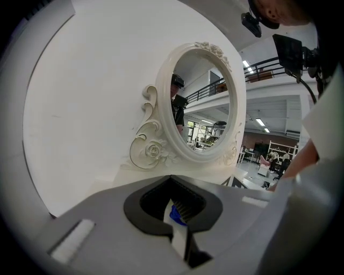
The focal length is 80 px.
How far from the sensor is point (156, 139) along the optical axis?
296 millimetres

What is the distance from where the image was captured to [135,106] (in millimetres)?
292

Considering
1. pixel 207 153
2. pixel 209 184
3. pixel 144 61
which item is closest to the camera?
pixel 209 184

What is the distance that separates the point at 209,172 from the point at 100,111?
57.9cm

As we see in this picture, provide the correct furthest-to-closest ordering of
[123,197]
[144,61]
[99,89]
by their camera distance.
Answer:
[144,61] > [99,89] > [123,197]

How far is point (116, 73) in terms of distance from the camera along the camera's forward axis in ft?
0.791

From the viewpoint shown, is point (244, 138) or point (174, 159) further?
point (244, 138)

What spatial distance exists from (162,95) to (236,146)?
23.46 inches

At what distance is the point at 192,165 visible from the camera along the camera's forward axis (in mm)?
373

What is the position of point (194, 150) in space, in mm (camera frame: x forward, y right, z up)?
(355, 112, -71)

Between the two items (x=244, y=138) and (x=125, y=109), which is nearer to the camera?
(x=125, y=109)

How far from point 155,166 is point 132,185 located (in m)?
0.245

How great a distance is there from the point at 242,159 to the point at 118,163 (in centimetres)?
555.2

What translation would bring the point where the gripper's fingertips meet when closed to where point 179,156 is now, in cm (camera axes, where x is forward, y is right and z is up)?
(23.0, 3.6, -3.4)

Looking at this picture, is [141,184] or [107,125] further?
[107,125]

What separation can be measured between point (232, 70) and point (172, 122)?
60.0 cm

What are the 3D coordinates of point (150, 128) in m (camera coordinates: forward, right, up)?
(0.283, -0.068, 0.025)

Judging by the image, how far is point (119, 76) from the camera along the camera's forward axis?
24.9cm

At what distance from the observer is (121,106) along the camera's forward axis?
27.3cm

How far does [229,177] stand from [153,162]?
9.78 inches

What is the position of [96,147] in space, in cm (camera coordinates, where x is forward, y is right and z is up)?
(25.7, -29.2, -4.7)

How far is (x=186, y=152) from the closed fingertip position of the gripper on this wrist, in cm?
23.7

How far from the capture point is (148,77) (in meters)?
0.287

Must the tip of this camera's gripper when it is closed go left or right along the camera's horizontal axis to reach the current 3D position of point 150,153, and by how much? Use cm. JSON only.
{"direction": "left", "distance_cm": 7.6}

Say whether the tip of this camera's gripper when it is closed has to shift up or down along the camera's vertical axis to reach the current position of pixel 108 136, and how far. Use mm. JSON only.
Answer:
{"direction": "up", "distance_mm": 49}

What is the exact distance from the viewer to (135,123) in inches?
11.86

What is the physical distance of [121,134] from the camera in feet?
0.944
